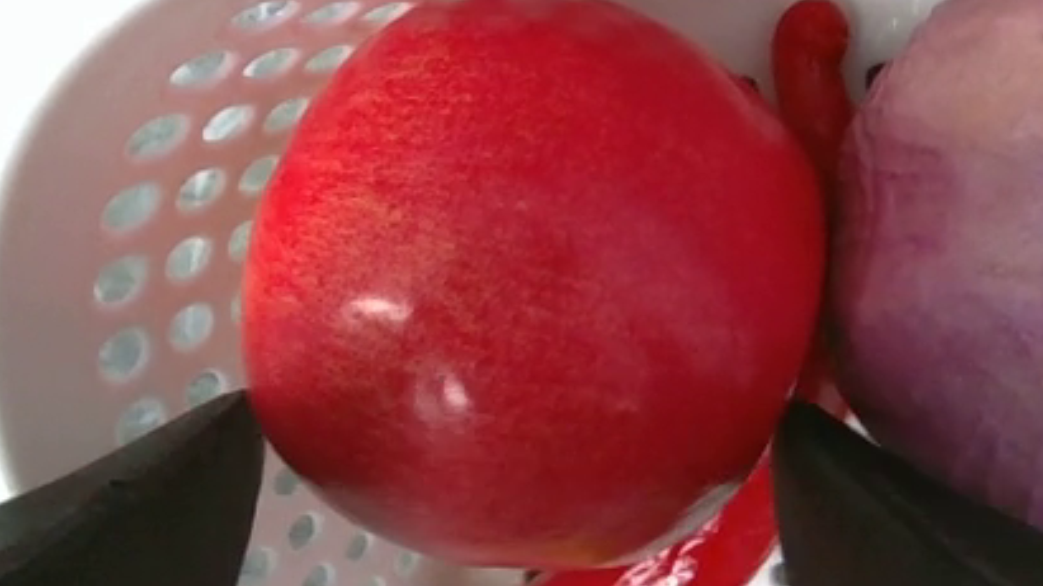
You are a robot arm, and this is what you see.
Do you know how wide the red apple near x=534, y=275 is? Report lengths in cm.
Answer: 6.6 centimetres
